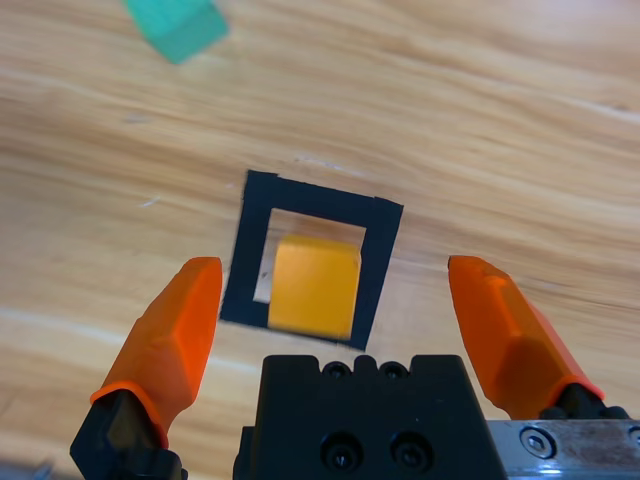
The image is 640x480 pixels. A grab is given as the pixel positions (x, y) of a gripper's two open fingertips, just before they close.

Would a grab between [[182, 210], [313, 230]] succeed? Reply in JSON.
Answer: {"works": false, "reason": "finger_hits_object"}

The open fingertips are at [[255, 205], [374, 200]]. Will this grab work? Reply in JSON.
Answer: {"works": false, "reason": "slips"}

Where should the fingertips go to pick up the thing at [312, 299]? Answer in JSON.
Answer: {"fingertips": [[258, 268], [373, 283]]}

